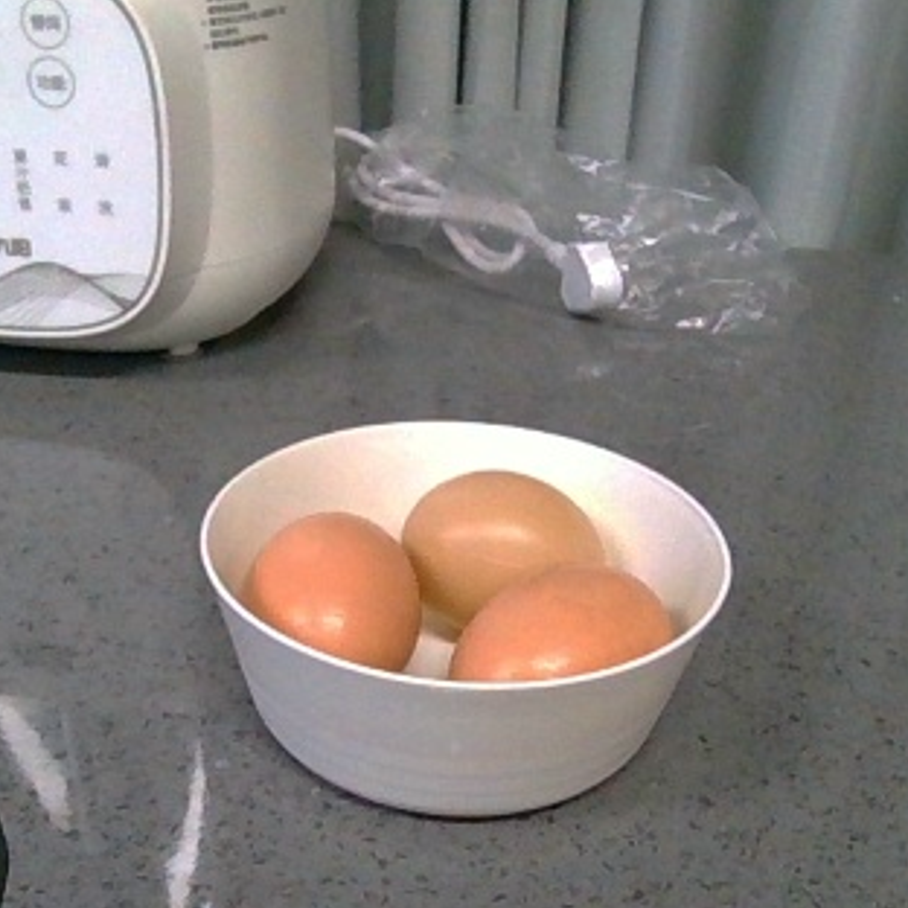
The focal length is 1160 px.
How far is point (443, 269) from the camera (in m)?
0.59
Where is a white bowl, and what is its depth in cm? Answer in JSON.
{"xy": [426, 743], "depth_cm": 22.7}
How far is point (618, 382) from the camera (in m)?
0.47
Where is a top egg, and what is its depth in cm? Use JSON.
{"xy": [484, 531], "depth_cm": 27.9}
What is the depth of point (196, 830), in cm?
24.7
